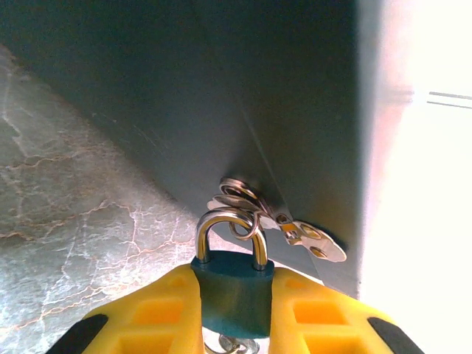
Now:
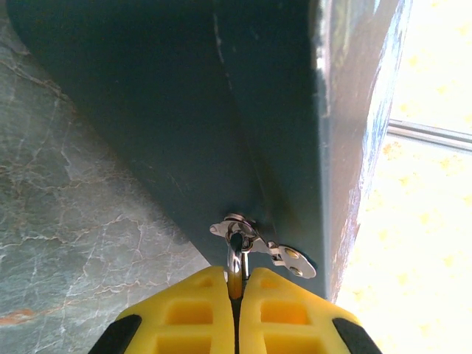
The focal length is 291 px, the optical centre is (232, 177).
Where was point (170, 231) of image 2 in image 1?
[172, 217]
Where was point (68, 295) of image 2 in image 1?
[45, 303]
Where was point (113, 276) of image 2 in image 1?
[105, 276]
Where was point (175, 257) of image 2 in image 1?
[182, 247]
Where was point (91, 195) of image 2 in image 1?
[59, 177]
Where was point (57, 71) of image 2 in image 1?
out of view
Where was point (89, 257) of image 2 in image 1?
[68, 254]
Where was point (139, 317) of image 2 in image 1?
on the gripper
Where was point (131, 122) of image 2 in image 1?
[84, 57]
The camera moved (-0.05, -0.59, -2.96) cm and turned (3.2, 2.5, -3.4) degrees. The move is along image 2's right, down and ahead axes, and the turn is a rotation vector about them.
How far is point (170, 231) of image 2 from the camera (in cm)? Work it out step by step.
Same point in image 1: (172, 217)
Lens distortion: small
Without the rotation = (172, 217) rotated by (-3.2, -2.5, 3.4) degrees = (155, 230)
Shift in x = 155 − 170 = -15 px
Pixels from centre = 155 − 232 = -77 px
Depth = (focal length × move right − pixels from centre × move ahead) / shift = (291 × (-0.05) − (-77) × (-2.96)) / (-15) = (-14.55 − 227.92) / (-15) = -242.47 / (-15) = 16.2 cm
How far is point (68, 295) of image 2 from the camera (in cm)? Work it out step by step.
Same point in image 1: (45, 303)
Lens distortion: small
Without the rotation = (45, 303) rotated by (-3.2, -2.5, 3.4) degrees = (13, 315)
Shift in x = 13 − 68 = -55 px
Pixels from centre = 13 − 232 = -219 px
Depth = (focal length × move right − pixels from centre × move ahead) / shift = (291 × (-0.05) − (-219) × (-2.96)) / (-55) = (-14.55 − 648.24) / (-55) = -662.79 / (-55) = 12.1 cm
